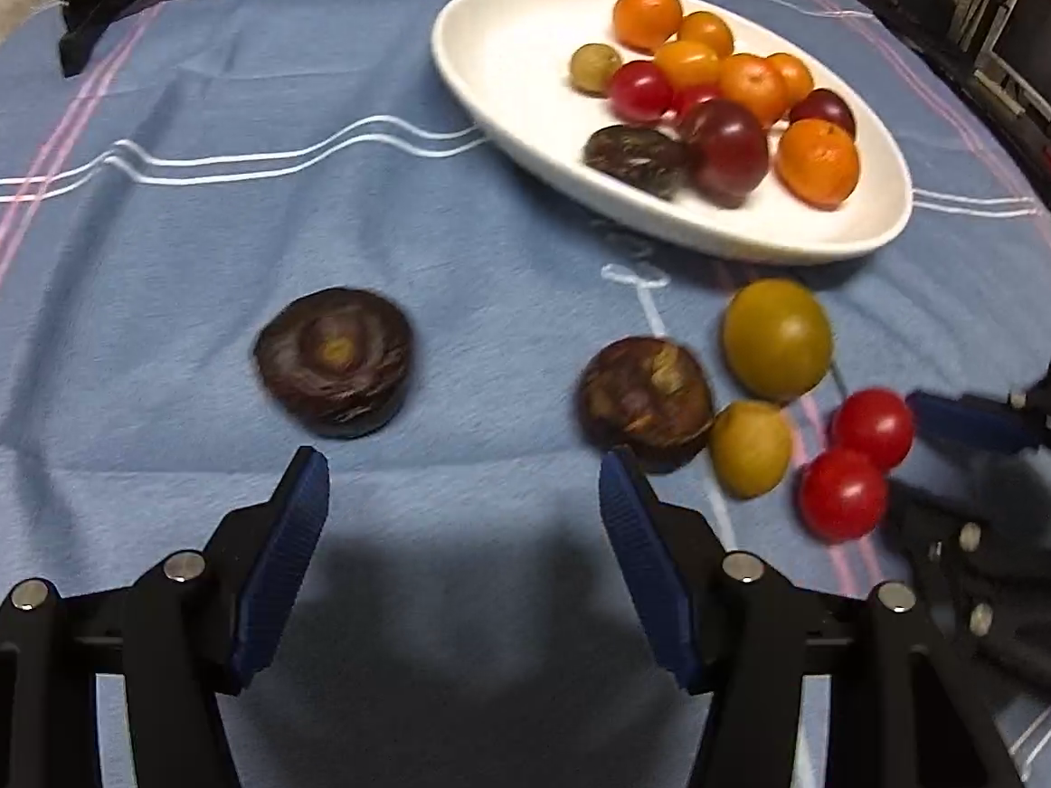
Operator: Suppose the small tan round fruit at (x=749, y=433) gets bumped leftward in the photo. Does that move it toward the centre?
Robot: Yes.
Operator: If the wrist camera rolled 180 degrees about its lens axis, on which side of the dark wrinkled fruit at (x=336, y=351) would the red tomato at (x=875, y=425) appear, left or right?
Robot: Left.
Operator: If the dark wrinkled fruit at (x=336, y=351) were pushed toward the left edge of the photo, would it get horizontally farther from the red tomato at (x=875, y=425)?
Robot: Yes.
